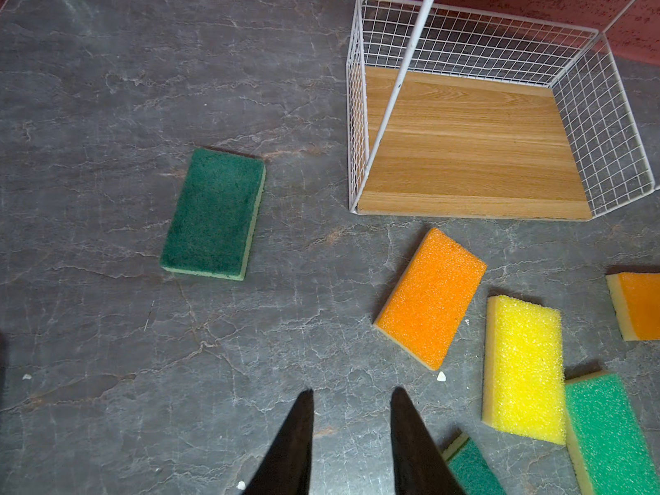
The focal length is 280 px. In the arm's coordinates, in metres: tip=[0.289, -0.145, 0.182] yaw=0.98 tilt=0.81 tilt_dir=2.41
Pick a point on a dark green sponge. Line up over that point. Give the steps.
Dark green sponge: pixel (213, 215)
Where the gripper would land: (320, 371)
Offset right in the picture: about -0.106 m
Offset up in the picture: about 0.129 m
Picture right, in the arm's axes = (cos(yaw), sin(yaw)) = (cos(0.98), sin(0.98)) = (0.557, 0.830)
Picture up, in the arm's axes = (-sin(yaw), cos(yaw)) = (-0.830, 0.557)
Move = offset right * picture right + offset up * picture up = -0.106 * (0.557, 0.830) + 0.129 * (-0.830, 0.557) = (-0.166, -0.016) m
Goal = tip + move = (0.289, -0.145) + (-0.166, -0.016) = (0.123, -0.161) m
Length of the move = sqrt((-0.166)^2 + (-0.016)^2) = 0.167 m
Lined up to begin with (within 0.02 m)? 0.167 >= 0.02, so no
